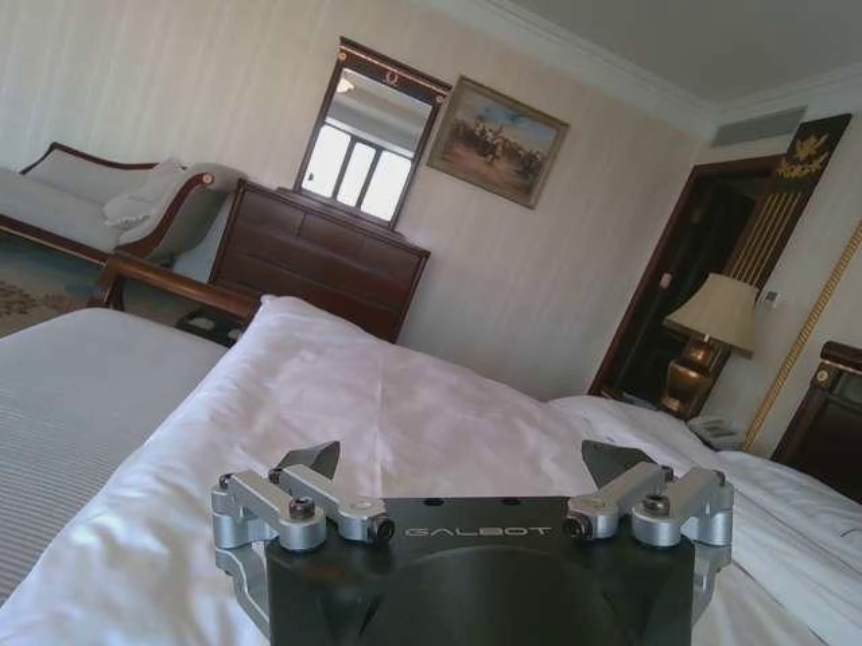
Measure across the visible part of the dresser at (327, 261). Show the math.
Actual size: about 111.0 cm
Opposite edges: (226, 229), (414, 290)
Size in the image = sqrt((414 - 226)^2 + (290 - 229)^2) = 198 px
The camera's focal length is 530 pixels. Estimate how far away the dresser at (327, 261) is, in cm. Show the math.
Distance = focal length * actual size / size in the image = 530 * 111.0 / 198 = 297.1 cm
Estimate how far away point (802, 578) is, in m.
0.959
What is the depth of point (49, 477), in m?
0.792
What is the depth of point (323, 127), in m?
3.288
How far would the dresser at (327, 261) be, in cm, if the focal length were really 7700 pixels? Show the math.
Distance = focal length * actual size / size in the image = 7700 * 111.0 / 198 = 4316.7 cm
